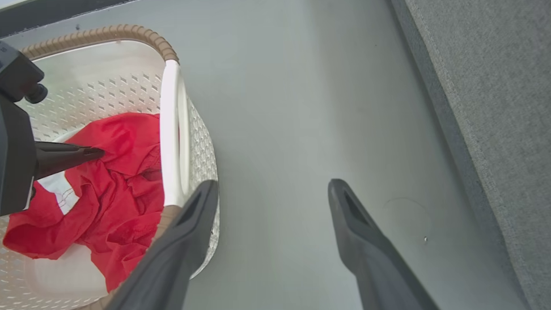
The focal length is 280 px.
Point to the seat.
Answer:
(544,96)

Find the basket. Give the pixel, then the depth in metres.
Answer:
(172,118), 0.184 metres

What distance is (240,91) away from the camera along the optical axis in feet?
1.294

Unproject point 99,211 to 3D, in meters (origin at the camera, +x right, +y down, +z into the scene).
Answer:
(-0.202, 0.065, 0.319)

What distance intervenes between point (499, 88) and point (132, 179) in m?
0.338

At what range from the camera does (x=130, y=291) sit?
0.064 metres

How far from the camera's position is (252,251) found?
11.95 inches

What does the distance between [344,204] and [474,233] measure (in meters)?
0.256

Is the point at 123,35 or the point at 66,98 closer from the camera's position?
the point at 123,35

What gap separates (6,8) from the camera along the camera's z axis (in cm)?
51.5

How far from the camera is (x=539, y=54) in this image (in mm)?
123

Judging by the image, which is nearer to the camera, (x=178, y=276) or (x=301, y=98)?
(x=178, y=276)

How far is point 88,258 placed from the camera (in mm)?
320

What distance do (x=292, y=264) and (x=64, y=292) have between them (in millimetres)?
265

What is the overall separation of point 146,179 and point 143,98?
9.0cm

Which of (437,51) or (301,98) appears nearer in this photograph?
(437,51)

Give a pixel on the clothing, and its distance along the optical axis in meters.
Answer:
(113, 198), 0.322 meters

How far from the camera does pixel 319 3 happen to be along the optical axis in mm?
432

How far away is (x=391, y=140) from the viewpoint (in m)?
0.326

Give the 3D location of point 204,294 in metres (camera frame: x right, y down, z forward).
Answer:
(-0.078, 0.152, 0.294)
